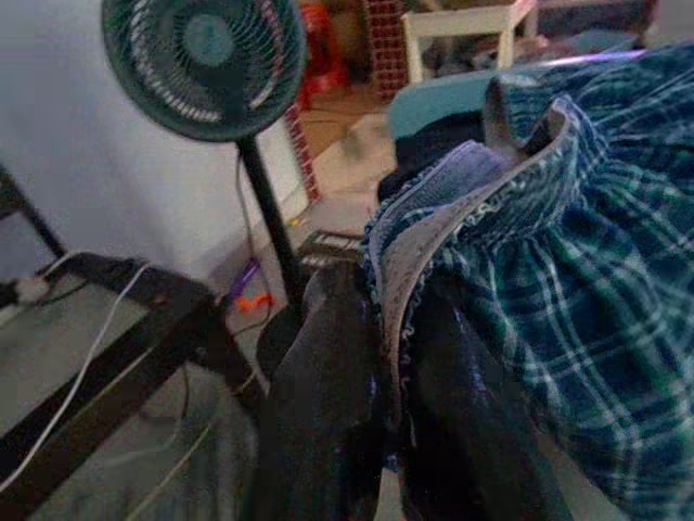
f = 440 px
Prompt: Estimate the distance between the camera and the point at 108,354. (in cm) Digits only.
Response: 57.0

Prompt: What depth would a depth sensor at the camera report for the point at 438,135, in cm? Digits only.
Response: 36.0

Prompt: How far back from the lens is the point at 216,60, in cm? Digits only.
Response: 59.2

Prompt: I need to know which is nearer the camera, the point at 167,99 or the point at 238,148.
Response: point at 167,99

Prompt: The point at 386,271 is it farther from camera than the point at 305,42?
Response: No.

